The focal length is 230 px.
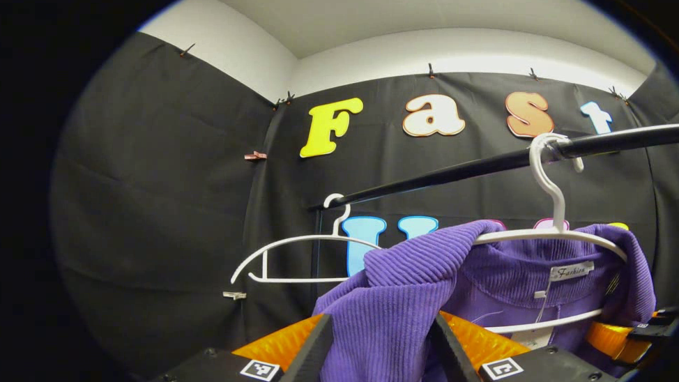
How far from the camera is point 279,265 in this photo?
0.91m

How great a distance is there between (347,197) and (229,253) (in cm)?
77.5

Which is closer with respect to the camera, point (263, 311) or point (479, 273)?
point (479, 273)

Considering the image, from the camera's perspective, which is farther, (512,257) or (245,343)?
(245,343)

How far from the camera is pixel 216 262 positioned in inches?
33.22

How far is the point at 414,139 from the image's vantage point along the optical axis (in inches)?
30.48

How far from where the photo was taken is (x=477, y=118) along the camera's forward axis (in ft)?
2.23

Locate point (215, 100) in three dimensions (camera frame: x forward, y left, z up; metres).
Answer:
(0.925, 0.656, 0.531)

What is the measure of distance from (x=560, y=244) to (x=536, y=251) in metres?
0.02

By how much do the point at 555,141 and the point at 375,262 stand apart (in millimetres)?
186

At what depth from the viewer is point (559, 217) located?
105 millimetres

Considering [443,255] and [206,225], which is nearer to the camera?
[443,255]

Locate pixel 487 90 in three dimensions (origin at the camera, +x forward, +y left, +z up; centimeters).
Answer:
(68.8, -57.9, 50.2)

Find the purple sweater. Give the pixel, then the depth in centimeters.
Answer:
(380, 334), 10.0 centimeters

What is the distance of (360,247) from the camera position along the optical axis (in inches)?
28.93

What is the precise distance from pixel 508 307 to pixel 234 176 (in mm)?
1126

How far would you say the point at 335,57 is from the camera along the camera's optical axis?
137.5 cm

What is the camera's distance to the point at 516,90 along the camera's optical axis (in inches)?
24.44
